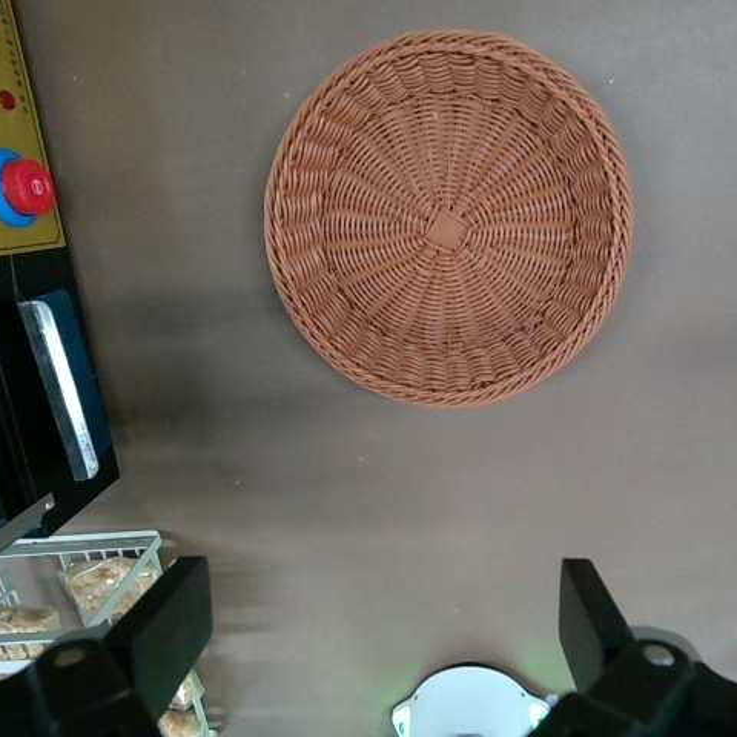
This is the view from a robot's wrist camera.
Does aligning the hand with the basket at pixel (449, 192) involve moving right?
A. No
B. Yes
B.
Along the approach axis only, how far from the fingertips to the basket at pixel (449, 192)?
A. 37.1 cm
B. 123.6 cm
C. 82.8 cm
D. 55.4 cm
A.
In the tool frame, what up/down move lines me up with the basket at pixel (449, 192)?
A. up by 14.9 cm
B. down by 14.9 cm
A.
